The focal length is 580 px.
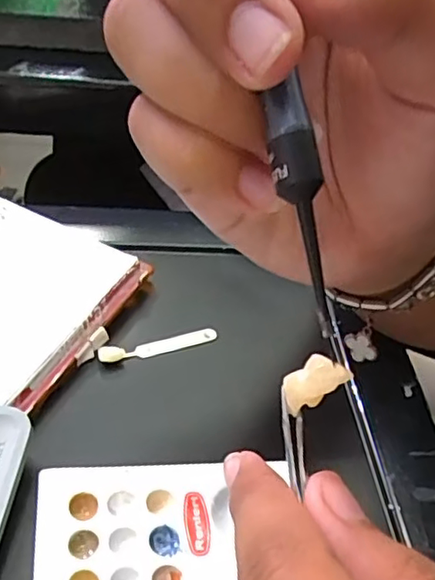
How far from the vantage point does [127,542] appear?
0.183m

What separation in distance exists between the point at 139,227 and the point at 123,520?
171 mm

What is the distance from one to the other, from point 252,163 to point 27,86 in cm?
23.9

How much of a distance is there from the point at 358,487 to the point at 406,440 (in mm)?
29

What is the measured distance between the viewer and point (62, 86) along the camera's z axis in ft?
1.065

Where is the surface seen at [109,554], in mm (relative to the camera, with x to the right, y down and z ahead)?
(-35, 88, 179)

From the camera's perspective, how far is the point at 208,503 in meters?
0.198

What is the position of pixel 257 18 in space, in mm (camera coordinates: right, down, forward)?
(6, -43, 102)

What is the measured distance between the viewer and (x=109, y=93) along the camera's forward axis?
13.00 inches

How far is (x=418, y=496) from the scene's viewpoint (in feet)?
0.726

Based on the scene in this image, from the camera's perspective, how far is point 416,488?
22.3cm

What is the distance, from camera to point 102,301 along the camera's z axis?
25.9cm

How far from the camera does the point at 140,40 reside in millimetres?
120

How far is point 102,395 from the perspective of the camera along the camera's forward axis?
0.816 ft

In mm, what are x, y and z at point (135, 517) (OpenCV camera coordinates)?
(-29, 79, 191)
